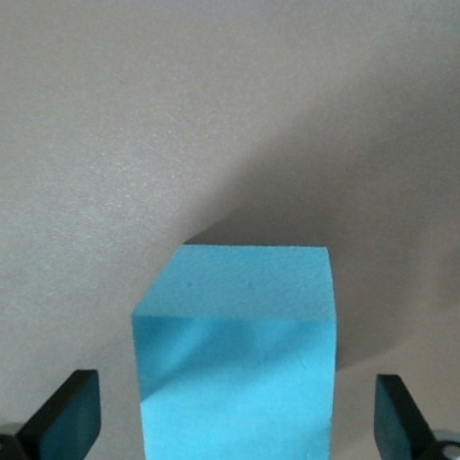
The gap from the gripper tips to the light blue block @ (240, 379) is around 3.2 centimeters.
